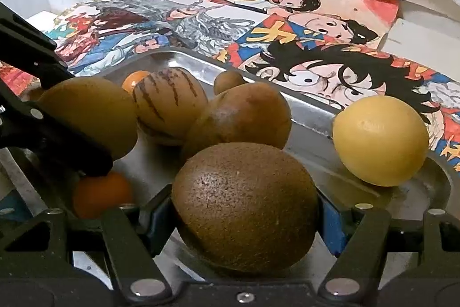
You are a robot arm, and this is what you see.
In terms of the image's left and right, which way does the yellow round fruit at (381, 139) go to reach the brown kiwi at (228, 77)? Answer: Left.
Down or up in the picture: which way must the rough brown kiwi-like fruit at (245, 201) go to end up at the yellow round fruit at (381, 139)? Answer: Up.
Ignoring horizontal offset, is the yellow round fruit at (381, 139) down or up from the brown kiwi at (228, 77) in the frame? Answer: Down.
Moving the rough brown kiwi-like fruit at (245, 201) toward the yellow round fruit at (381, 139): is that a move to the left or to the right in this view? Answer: Right.
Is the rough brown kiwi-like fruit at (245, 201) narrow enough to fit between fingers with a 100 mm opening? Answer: Yes.
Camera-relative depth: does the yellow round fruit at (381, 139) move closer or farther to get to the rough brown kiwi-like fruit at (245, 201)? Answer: Closer.
